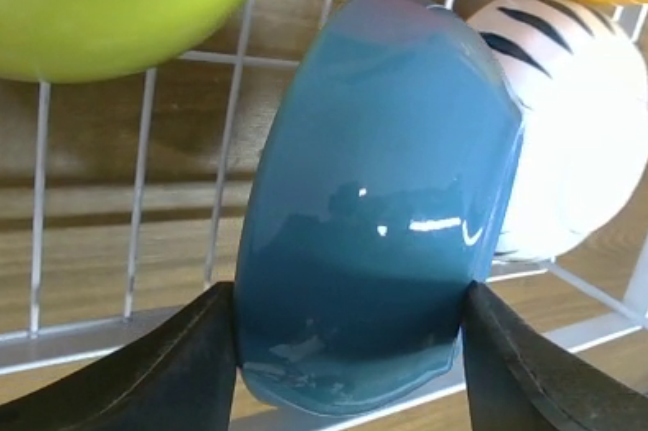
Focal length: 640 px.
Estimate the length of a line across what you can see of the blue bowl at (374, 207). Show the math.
Physical span ≈ 10.0 cm
Edges: (316, 414), (436, 5)
Span in pixels = √((436 - 316)² + (414 - 5)²) = 426 px
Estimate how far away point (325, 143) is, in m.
0.126
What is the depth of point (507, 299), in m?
0.424
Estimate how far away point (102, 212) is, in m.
0.230
